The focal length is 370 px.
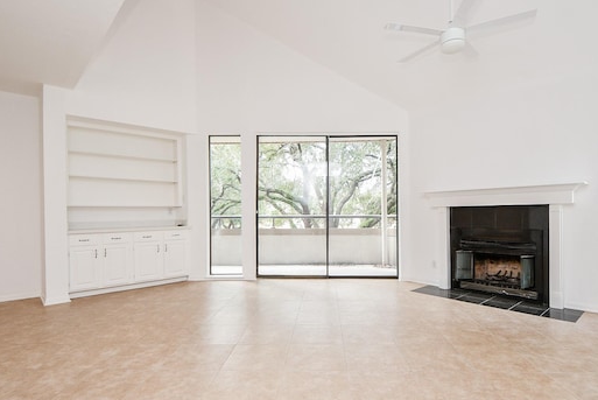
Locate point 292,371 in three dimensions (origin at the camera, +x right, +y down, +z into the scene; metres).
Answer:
(-0.05, 1.21, 2.57)

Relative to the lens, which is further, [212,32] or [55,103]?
[212,32]

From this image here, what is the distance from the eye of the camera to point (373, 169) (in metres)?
6.11

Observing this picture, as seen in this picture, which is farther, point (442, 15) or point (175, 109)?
point (175, 109)

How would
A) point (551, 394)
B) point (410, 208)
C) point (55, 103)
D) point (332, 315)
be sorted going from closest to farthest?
1. point (551, 394)
2. point (332, 315)
3. point (55, 103)
4. point (410, 208)

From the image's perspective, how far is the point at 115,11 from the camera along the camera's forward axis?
3.15 m

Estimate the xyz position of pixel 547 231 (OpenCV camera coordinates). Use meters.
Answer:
(2.90, 0.37, 4.18)

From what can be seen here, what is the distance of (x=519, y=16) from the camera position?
9.32 feet

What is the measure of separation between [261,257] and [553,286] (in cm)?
410

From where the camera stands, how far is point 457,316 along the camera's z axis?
3.83 metres

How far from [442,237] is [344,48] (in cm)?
303

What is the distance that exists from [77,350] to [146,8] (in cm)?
485

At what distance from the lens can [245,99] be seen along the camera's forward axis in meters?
6.04

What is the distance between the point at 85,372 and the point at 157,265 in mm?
3062

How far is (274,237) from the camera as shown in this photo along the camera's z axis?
616cm

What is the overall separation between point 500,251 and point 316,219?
2729 mm

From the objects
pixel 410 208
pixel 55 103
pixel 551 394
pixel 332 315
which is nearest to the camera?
pixel 551 394

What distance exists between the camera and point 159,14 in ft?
19.1

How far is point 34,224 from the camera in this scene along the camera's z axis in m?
5.15

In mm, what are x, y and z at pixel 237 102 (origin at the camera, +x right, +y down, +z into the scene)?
(-990, -1576, 6047)

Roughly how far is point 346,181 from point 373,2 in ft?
8.71

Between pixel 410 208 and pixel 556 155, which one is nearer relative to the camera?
pixel 556 155

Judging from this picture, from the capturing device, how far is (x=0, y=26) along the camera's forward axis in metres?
3.30
